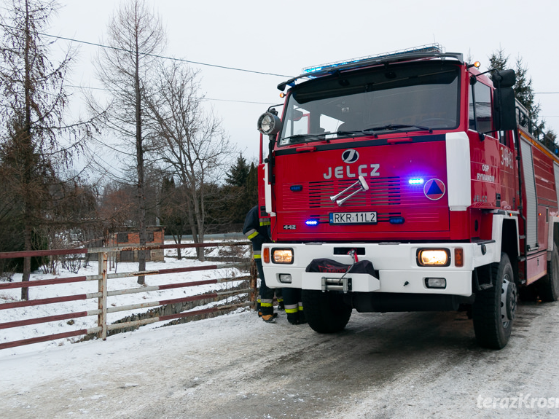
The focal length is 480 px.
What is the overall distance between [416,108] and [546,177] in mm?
4742

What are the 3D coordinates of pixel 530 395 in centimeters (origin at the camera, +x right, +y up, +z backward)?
(206, -153, -391)

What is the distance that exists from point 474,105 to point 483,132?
0.32 m

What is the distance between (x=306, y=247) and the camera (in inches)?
201

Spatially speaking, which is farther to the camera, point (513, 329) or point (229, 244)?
point (229, 244)

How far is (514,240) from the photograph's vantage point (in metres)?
5.87

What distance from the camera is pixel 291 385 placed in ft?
14.2

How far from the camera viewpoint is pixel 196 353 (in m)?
5.63

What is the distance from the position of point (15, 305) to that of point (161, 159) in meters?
15.7

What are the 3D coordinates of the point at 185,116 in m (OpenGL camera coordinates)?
(-4.54, 4.51, -23.27)

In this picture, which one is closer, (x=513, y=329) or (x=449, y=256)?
(x=449, y=256)

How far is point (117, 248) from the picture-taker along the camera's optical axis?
255 inches

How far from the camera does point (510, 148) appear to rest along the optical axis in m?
6.14

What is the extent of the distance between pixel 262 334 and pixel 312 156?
107 inches

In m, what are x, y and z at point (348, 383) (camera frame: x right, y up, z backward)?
(0.62, -1.58, -4.34)

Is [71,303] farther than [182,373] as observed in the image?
Yes

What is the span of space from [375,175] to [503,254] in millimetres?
1996

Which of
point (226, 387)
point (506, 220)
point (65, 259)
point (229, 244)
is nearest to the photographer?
point (226, 387)

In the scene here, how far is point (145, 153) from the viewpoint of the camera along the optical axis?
18.6m

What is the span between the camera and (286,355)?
5394 millimetres

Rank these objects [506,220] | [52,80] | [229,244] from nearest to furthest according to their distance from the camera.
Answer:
[506,220], [229,244], [52,80]

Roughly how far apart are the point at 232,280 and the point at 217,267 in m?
0.35

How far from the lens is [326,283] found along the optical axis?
481 centimetres
